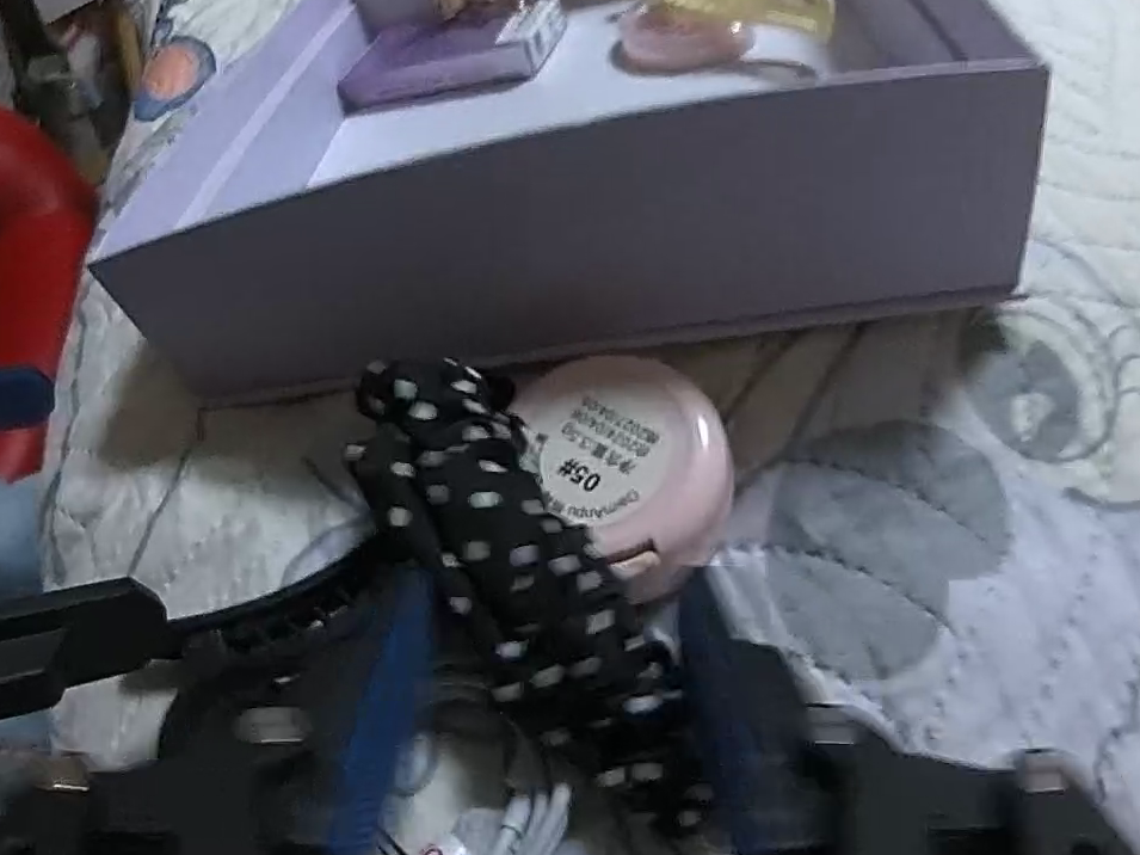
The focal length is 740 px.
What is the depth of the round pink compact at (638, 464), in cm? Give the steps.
Real size ~ 4.8 cm
Edge pixels: (555, 370), (713, 548)
Size in the image = sqrt((713 - 555)**2 + (548 - 370)**2) = 238 px
Distance from the camera = focal length * real size / size in the image = 740 * 4.8 / 238 = 14.9 cm
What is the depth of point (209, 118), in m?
0.21
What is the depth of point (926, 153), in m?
0.12
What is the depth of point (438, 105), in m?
0.27
